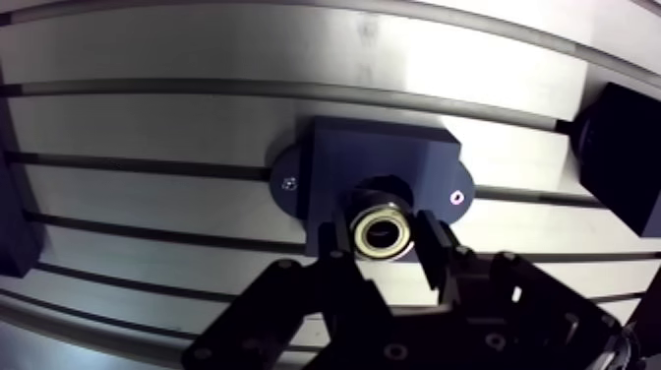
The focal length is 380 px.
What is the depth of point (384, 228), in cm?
18.1
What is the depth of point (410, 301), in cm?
25.9
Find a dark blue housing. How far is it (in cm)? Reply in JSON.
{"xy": [379, 157], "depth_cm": 18.3}
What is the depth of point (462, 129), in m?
0.20
